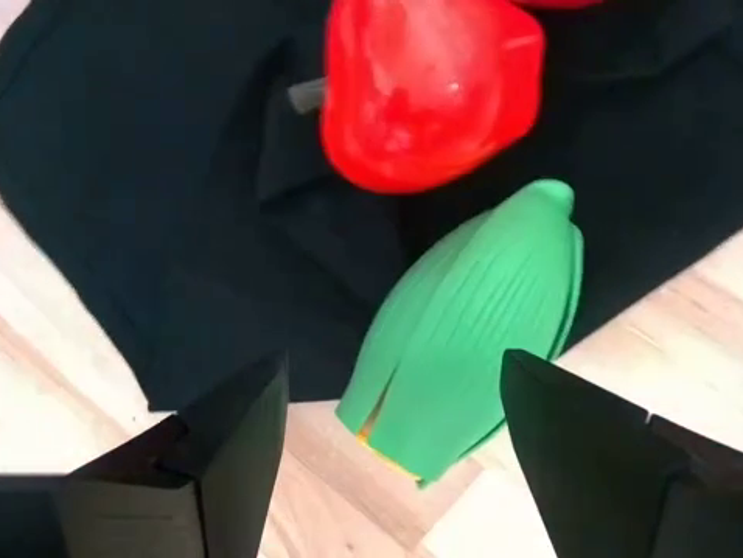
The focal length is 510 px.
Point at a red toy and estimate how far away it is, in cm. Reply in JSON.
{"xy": [429, 81], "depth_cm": 11.7}
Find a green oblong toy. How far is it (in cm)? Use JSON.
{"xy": [467, 330], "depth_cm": 12.5}
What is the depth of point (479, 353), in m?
0.125
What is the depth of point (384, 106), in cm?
11.9
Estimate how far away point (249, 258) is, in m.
0.183
